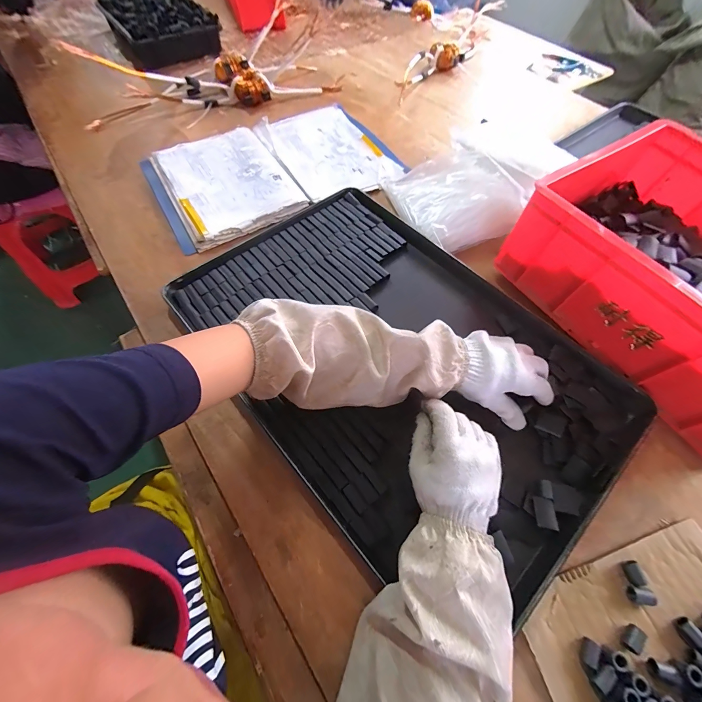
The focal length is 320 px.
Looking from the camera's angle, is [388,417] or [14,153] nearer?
[388,417]

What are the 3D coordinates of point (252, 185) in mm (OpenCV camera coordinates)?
(-189, -316, 603)

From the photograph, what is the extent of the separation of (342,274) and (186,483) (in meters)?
0.36

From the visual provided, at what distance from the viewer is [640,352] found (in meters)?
0.40

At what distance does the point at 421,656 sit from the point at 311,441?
0.691ft

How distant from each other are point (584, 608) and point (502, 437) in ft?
0.57

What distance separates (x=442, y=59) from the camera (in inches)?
34.69

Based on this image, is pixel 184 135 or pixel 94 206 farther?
pixel 184 135

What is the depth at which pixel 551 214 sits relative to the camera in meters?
0.40

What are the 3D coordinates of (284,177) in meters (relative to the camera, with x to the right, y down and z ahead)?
(-0.128, -0.334, 0.608)

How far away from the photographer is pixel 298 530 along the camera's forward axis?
0.35 m

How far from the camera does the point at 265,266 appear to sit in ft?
1.68

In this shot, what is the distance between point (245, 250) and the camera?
0.53 meters

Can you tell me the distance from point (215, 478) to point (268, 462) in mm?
66

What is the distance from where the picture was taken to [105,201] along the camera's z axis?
1.936 ft

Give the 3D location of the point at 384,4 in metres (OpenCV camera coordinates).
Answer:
(0.120, -1.261, 1.147)

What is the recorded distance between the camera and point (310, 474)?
1.186 ft

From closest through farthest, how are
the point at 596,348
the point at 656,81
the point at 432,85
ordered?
the point at 596,348, the point at 432,85, the point at 656,81

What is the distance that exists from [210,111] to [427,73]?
61.0 centimetres

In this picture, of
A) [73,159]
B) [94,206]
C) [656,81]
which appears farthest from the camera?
[656,81]

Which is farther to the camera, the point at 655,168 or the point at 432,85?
the point at 432,85

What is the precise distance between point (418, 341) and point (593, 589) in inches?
12.21

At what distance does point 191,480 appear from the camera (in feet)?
1.26
